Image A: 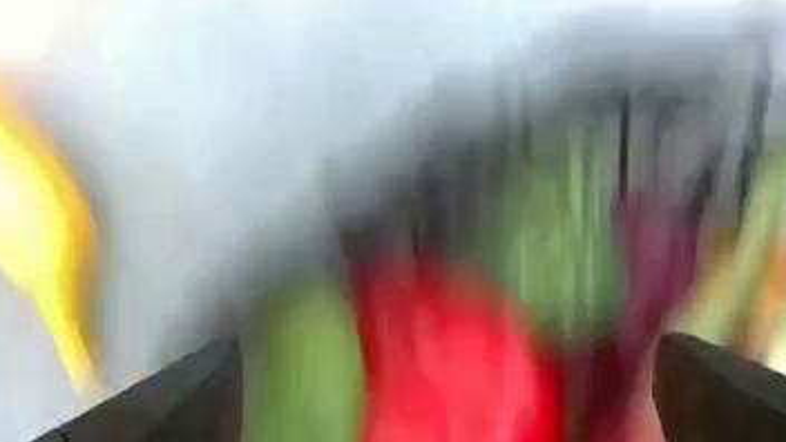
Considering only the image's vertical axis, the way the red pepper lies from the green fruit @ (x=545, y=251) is down.
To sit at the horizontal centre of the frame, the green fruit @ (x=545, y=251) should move left.
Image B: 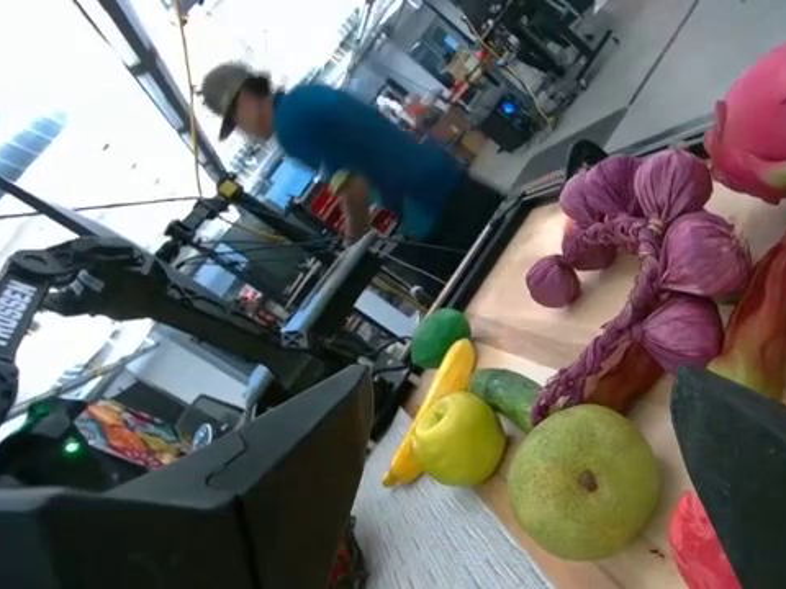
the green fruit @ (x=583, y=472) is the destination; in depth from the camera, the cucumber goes closer
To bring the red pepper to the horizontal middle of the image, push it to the left.
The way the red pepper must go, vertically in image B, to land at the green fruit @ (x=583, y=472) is down.
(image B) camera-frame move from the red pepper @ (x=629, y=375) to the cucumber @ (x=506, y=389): 2.7 inches left, 1.1 inches down and 4.1 inches forward
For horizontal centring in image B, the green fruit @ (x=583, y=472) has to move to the left.
